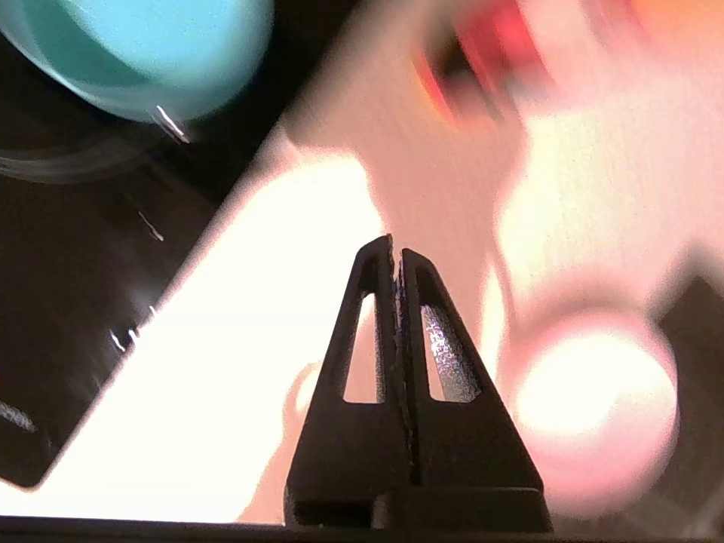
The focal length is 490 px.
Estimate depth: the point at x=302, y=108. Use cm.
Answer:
It's 31 cm away.
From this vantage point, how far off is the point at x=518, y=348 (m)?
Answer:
Roughly 0.37 m.
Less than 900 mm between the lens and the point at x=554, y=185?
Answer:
Yes.
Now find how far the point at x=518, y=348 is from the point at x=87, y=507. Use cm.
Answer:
Estimated: 32 cm.
